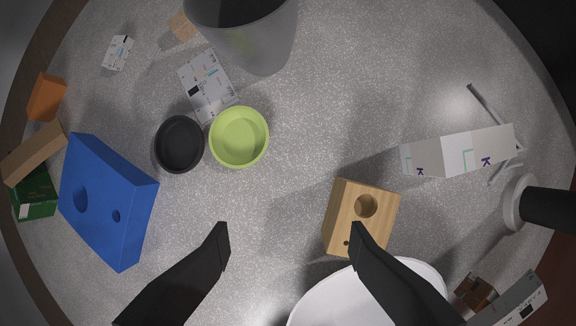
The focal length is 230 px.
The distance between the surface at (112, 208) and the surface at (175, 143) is 113 millimeters.
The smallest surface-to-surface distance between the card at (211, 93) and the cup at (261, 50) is 21 millimeters.
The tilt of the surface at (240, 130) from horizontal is 0°.
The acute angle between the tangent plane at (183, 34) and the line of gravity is 0°.
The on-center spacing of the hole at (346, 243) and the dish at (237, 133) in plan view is 136 millimeters.
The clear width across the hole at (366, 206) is 20 millimeters.
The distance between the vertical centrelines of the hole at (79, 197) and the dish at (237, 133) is 241 millimeters.
